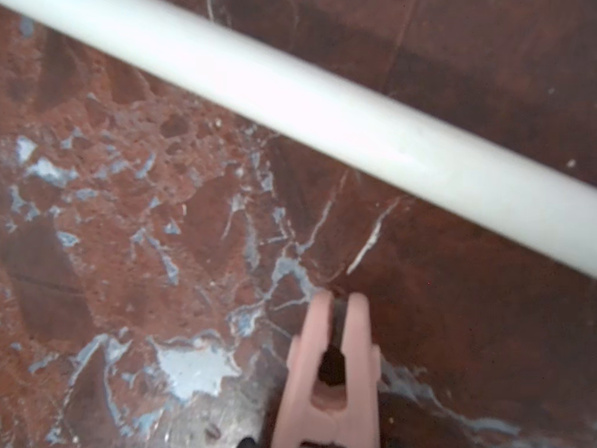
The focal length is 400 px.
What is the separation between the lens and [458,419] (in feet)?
0.30

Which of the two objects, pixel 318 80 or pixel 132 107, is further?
pixel 132 107

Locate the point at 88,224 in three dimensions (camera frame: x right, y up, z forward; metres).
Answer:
(-0.055, 0.000, 0.108)

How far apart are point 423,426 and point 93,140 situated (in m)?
0.11

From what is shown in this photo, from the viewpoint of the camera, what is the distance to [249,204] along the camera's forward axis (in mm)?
100

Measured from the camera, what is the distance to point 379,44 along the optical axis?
0.306 feet

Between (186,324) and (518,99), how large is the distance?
0.308ft

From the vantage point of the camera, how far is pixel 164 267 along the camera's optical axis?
0.10 metres

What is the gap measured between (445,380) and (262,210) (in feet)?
0.19

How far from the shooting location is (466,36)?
0.295 feet

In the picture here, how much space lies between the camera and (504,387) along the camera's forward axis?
0.09 meters

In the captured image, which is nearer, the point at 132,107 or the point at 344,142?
the point at 344,142

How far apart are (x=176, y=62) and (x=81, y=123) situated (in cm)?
4.3

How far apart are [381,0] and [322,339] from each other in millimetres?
74

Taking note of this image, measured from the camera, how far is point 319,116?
7.5 cm

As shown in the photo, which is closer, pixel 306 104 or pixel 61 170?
pixel 306 104

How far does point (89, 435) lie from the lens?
11.0 cm

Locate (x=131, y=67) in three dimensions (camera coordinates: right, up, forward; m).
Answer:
(-0.042, 0.037, 0.105)

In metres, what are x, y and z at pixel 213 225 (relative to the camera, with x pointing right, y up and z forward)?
(-0.021, 0.000, 0.102)

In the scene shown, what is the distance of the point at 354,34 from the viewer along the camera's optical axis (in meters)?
0.09
